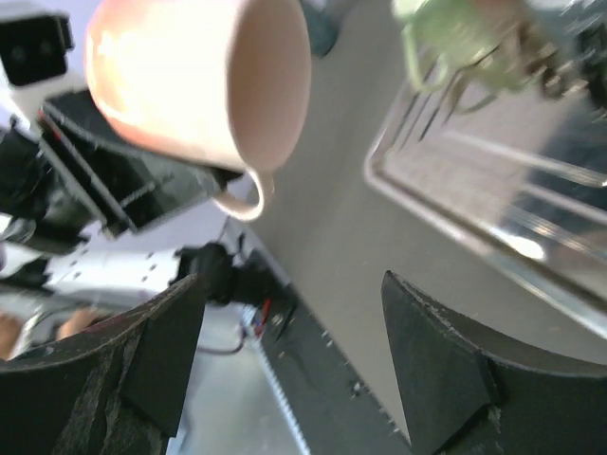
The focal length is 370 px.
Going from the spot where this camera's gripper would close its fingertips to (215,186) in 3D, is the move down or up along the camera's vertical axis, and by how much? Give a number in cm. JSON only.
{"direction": "up", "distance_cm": 4.5}

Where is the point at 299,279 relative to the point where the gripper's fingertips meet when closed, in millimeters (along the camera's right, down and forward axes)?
(-3, 52, 405)

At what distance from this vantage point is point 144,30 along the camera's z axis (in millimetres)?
151

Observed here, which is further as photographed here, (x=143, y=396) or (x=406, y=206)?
(x=406, y=206)

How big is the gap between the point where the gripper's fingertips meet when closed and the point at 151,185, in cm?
12.5

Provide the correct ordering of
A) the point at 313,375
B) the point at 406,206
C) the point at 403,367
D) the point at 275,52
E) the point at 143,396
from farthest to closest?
the point at 313,375 → the point at 406,206 → the point at 275,52 → the point at 403,367 → the point at 143,396

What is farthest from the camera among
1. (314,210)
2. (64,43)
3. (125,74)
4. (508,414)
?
(314,210)

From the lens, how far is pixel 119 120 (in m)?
0.177

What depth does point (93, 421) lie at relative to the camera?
6.7cm

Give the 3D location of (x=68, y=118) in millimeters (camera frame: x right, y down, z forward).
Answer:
(-139, -67, 218)

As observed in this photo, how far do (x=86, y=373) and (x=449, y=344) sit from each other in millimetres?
74

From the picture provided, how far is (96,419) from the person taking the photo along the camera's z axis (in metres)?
0.068

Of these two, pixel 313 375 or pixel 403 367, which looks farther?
pixel 313 375

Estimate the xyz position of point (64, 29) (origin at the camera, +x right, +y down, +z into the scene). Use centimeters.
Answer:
(-15.9, -13.4, 24.5)

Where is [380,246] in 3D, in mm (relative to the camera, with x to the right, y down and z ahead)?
(89, 19, 427)

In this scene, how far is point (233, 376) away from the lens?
64.9cm

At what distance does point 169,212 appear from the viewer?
22.5 centimetres

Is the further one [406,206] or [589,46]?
[406,206]

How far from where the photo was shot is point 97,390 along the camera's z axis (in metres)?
0.068

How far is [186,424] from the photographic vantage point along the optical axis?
2.543 feet

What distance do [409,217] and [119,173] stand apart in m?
0.288

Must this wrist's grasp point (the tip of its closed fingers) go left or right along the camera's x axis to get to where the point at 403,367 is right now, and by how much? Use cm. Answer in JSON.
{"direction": "right", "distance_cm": 3.6}

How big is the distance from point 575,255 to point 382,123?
0.940 feet

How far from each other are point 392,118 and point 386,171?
6.8 cm

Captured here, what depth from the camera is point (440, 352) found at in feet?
0.294

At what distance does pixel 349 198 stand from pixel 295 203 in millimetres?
147

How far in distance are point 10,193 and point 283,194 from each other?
44.1 centimetres
